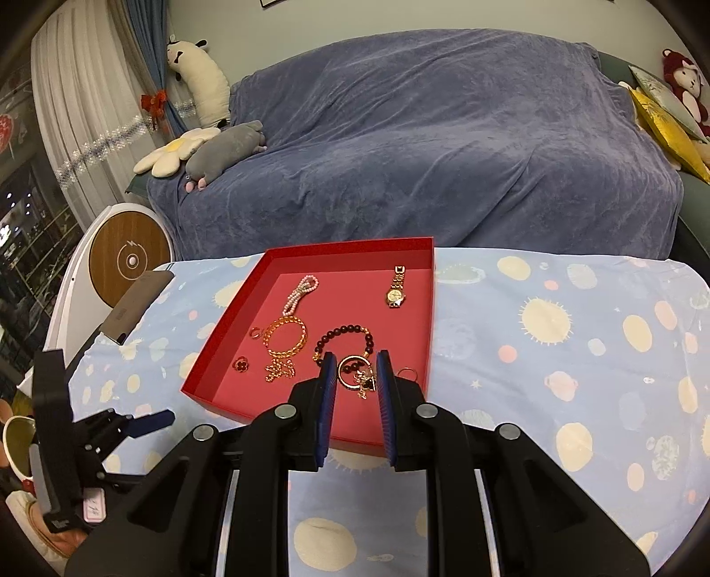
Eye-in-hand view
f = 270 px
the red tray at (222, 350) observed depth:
298 mm
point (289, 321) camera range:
340 mm
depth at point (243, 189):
906 mm
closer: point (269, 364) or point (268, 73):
point (269, 364)
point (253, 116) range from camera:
1244 mm
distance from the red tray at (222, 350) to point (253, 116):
1467 mm
